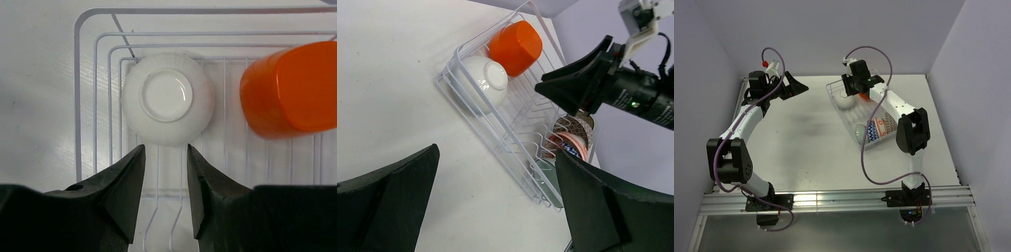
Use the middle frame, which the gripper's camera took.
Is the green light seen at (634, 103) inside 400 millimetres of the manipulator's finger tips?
Yes
